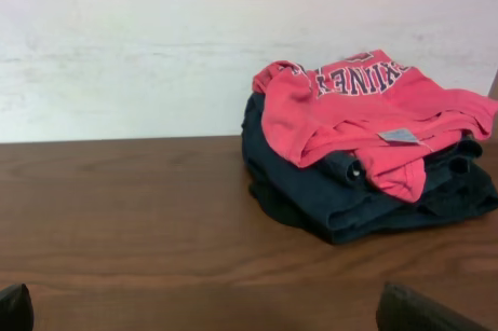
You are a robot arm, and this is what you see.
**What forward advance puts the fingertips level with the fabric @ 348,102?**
The fabric @ 348,102 is 35.9 centimetres ahead.

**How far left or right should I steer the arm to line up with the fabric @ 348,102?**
17.6 centimetres to the right, roughly.

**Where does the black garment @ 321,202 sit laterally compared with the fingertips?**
Maybe 11.7 centimetres to the right.

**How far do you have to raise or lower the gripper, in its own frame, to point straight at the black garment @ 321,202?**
It's 8.9 centimetres down.

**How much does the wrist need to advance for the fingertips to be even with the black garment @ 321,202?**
Approximately 23.7 centimetres.

